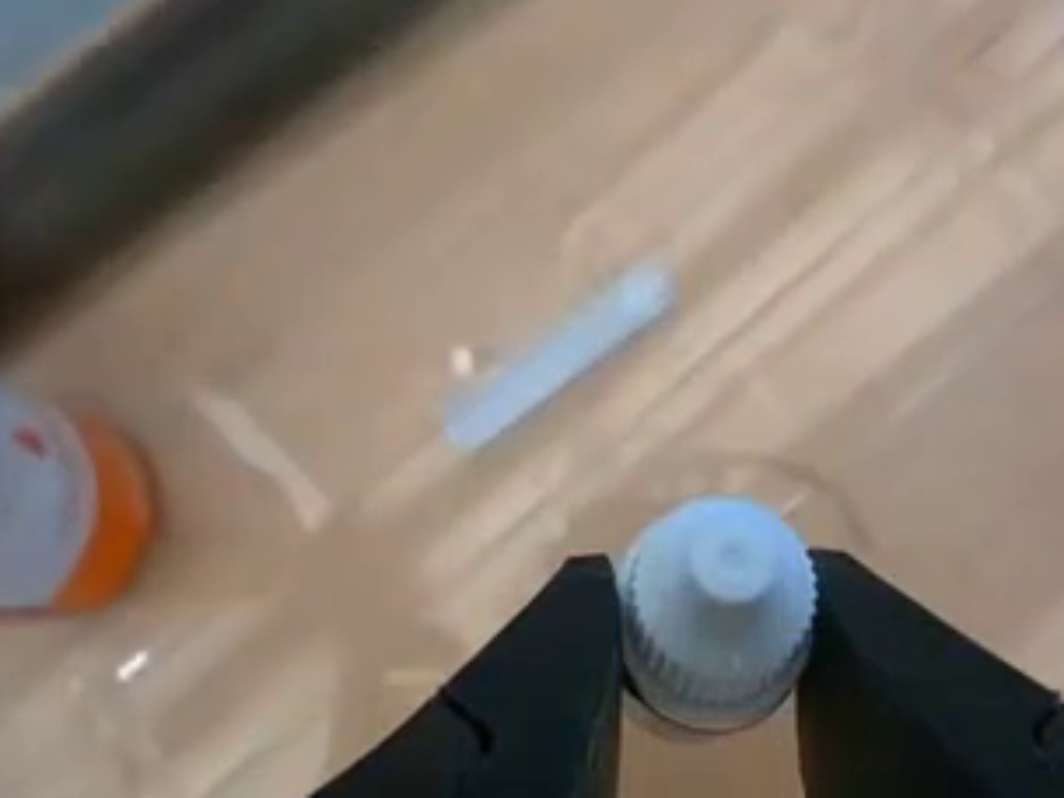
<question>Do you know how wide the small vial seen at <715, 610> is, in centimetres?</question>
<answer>1.5 centimeters.</answer>
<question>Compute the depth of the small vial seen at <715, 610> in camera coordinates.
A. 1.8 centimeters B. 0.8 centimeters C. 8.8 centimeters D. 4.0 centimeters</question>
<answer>C</answer>
